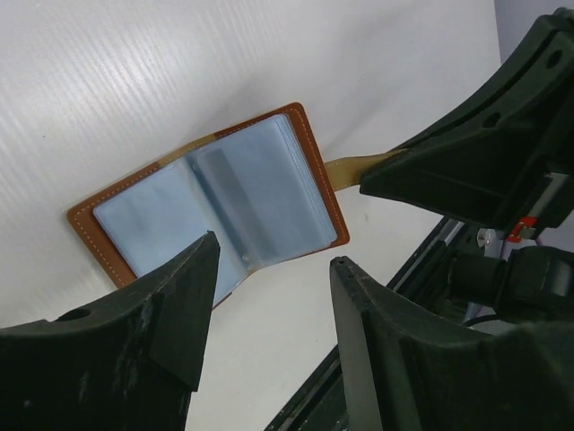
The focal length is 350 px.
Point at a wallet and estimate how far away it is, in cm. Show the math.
Location: (252, 183)
Edge pixels: (196, 141), (256, 269)
Apparent size = √((256 - 196)² + (269 - 141)²) = 141 px
Physical size ≈ 9.4 cm
Distance = focal length · physical size / apparent size = 350 · 9.4 / 141 = 23.3 cm
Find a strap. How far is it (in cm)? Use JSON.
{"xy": [345, 171], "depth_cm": 22.1}
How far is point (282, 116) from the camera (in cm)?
19.6
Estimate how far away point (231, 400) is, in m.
0.262
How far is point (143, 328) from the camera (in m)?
0.077
